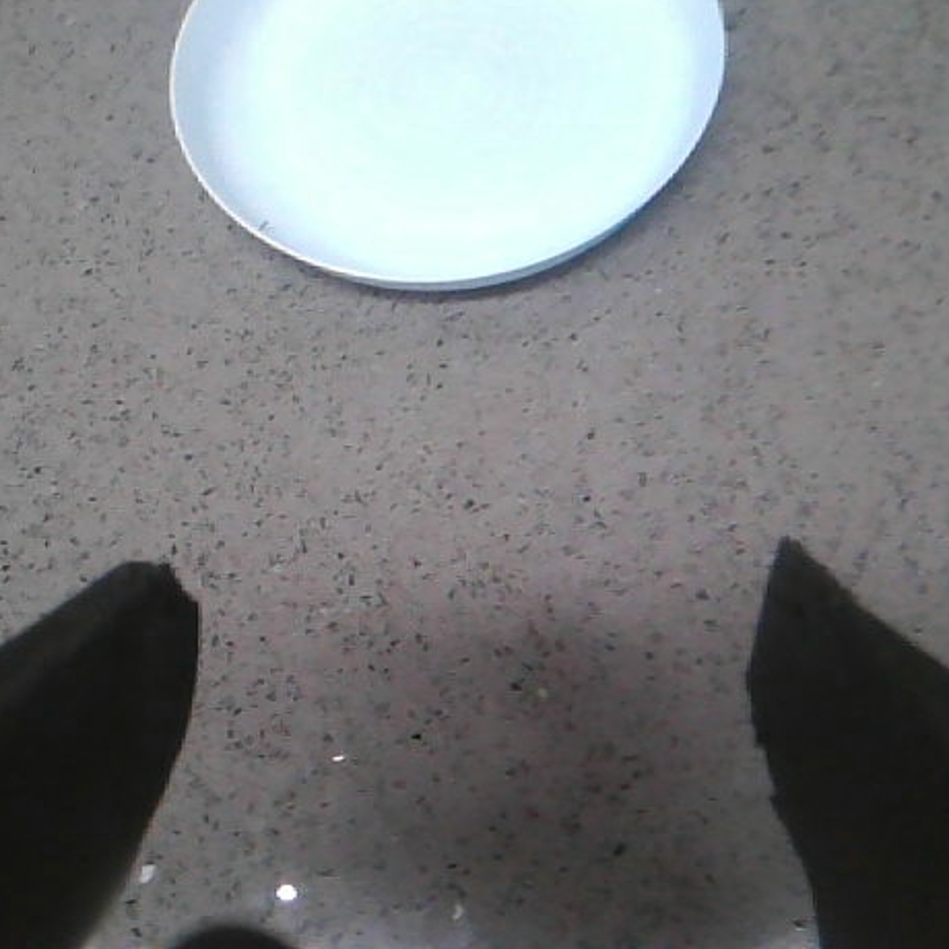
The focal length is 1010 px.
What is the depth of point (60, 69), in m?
0.374
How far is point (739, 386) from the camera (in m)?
0.293
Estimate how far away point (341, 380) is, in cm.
30.7
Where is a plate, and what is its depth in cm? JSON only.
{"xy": [428, 124], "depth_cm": 34.7}
